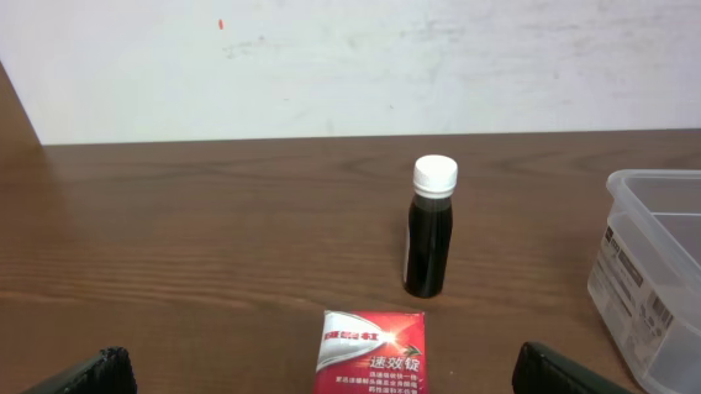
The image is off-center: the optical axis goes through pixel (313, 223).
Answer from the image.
Measured from the gripper fingertips, where does the bottle sit? Use inches and the camera axes x right, y down, z forward, and give x, y, z. (3.4, -1.4, 7.7)
